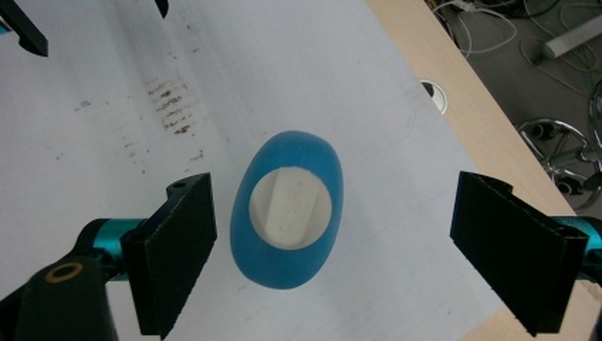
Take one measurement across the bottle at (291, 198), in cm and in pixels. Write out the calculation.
Physical size ≈ 7.8 cm
Endpoints: (263, 284), (313, 136)
Apparent size = √((313 − 263)² + (284 − 136)²) = 156 px
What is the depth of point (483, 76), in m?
1.242
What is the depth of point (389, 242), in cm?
31.3
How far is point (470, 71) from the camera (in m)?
0.407
